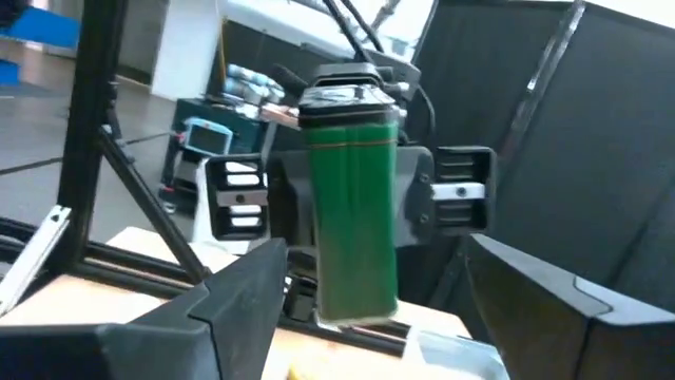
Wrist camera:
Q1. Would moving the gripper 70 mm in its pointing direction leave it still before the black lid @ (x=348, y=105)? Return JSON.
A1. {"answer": false}

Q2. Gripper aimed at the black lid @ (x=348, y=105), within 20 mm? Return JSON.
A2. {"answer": false}

